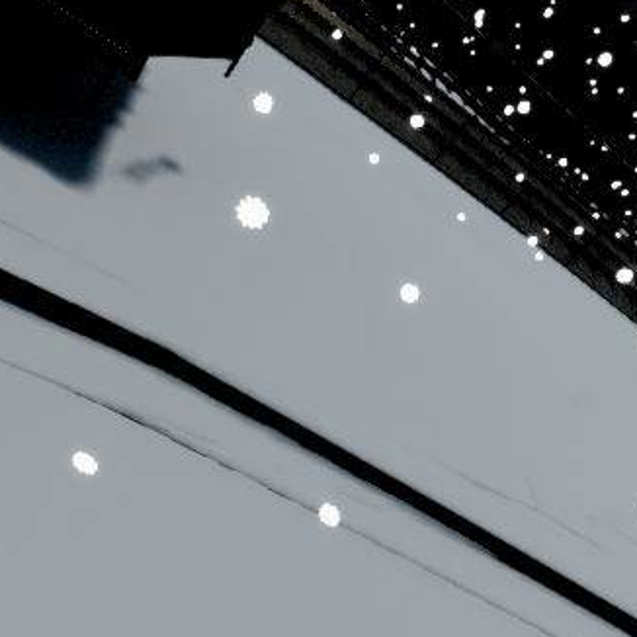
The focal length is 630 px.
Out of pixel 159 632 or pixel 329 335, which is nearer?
pixel 159 632

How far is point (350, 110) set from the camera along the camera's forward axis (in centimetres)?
1111

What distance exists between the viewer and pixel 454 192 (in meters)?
11.8

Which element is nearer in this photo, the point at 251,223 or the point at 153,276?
the point at 251,223

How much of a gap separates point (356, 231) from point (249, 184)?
4.72ft

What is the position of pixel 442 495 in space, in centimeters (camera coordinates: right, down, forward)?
(85, 123, 435)

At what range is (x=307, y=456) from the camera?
4060 mm

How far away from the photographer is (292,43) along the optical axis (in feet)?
36.3

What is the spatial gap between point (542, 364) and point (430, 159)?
5568 mm

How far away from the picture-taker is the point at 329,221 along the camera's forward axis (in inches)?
258

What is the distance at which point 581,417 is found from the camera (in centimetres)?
734

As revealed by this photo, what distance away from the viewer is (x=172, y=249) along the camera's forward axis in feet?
14.3

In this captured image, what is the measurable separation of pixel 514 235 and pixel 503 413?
24.1 feet

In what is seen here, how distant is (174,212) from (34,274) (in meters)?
1.61

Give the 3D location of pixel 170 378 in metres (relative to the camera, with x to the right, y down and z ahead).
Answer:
(-0.91, 0.37, 3.74)

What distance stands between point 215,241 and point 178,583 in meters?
2.65

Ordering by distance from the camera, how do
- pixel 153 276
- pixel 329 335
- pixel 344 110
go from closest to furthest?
pixel 153 276 → pixel 329 335 → pixel 344 110

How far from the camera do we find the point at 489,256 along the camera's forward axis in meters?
9.59

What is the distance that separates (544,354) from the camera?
804cm

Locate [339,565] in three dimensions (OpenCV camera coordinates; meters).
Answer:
(0.12, 1.48, 3.68)

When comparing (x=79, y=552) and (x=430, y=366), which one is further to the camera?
(x=430, y=366)

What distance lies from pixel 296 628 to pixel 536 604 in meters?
2.25

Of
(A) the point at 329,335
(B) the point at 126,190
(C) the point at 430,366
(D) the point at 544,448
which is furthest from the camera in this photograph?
(D) the point at 544,448
